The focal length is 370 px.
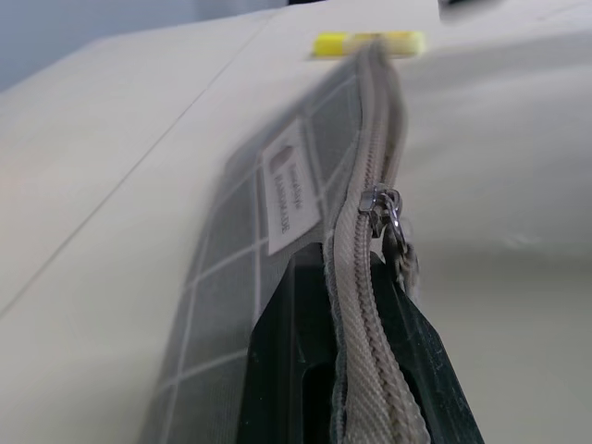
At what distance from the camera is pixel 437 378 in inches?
2.32

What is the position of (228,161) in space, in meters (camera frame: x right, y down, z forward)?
(-0.047, -0.044, 0.257)

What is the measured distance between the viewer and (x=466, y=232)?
6.46 inches

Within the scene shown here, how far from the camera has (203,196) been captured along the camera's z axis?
0.760 feet

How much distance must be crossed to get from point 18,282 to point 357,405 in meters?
0.23

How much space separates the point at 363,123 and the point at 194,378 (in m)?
0.10

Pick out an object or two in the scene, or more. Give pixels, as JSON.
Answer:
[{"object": "highlighter", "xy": [368, 43]}]

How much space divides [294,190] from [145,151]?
0.701 ft

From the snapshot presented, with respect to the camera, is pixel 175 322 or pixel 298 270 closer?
pixel 298 270

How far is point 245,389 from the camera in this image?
6.3 cm

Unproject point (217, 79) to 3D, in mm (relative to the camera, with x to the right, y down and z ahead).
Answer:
(-85, -158, 396)

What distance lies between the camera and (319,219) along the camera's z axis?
111 mm

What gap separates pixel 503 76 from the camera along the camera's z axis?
0.27 meters

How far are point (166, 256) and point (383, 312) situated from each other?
15.6 centimetres

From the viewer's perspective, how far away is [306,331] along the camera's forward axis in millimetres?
65

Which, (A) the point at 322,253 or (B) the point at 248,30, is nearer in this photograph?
(A) the point at 322,253

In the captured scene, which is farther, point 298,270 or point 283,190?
point 283,190

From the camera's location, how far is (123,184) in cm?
26.9
